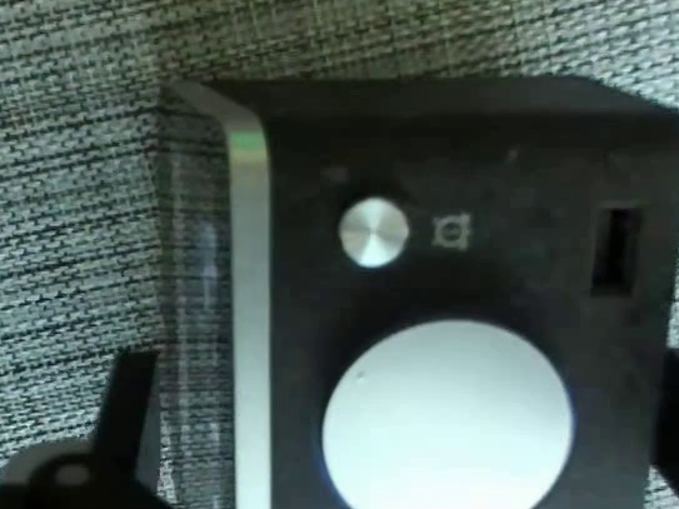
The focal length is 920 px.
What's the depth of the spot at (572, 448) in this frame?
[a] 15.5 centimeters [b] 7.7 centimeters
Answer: [a] 15.5 centimeters
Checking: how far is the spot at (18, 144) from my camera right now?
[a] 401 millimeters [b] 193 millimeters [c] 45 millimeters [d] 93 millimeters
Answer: [b] 193 millimeters
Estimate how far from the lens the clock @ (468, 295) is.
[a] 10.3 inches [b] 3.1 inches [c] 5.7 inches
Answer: [c] 5.7 inches
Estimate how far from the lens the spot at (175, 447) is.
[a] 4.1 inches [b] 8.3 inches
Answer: [b] 8.3 inches
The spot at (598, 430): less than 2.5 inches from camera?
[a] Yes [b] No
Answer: [b] No
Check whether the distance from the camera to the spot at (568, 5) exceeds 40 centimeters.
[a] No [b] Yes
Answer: [a] No
